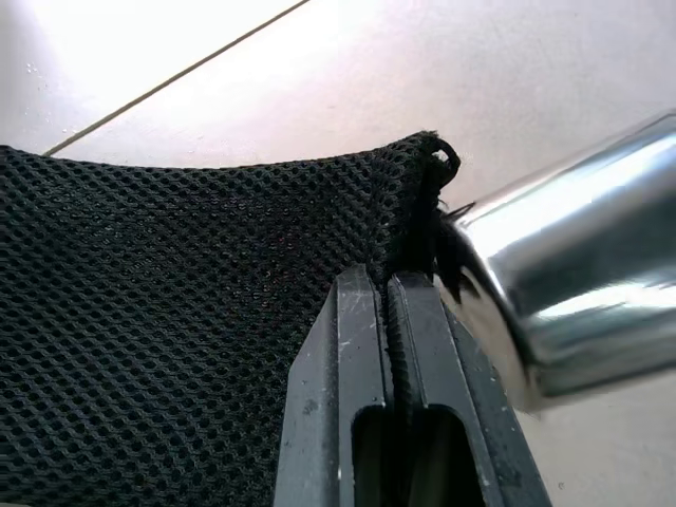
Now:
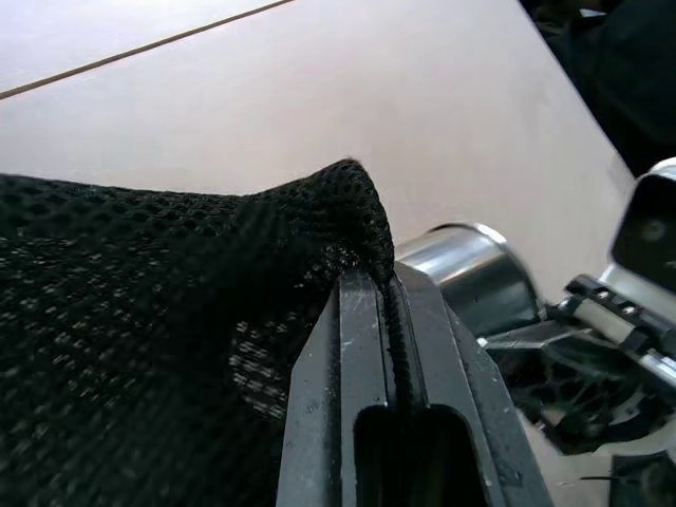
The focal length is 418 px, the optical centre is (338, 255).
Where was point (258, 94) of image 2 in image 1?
[289, 97]
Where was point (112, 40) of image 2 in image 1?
[146, 81]
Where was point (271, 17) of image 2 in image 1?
[299, 18]
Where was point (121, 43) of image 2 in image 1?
[154, 81]
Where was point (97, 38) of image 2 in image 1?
[133, 82]
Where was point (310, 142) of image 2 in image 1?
[349, 133]
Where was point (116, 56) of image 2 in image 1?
[150, 94]
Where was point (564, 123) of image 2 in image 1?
out of view
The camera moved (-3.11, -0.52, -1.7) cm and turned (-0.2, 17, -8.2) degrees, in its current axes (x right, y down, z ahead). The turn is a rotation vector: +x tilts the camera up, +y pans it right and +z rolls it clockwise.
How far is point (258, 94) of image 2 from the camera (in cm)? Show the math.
In image 1: (289, 97)
Lens distortion: small
Without the rotation = (289, 97) rotated by (0.2, -17, 8.2) degrees = (181, 68)
Shift in x = 181 − 258 = -77 px
Pixels from centre = 181 − 338 = -157 px
Depth = (focal length × move right − pixels from centre × move ahead) / shift = (418 × (-3.11) − (-157) × (-1.7)) / (-77) = (-1299.98 − 266.9) / (-77) = -1566.88 / (-77) = 20.3 cm
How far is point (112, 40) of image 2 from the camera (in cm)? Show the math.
In image 1: (146, 81)
Lens distortion: small
Without the rotation = (146, 81) rotated by (0.2, -17, 8.2) degrees = (2, 3)
Shift in x = 2 − 112 = -110 px
Pixels from centre = 2 − 338 = -336 px
Depth = (focal length × move right − pixels from centre × move ahead) / shift = (418 × (-3.11) − (-336) × (-1.7)) / (-110) = (-1299.98 − 571.2) / (-110) = -1871.18 / (-110) = 17.0 cm
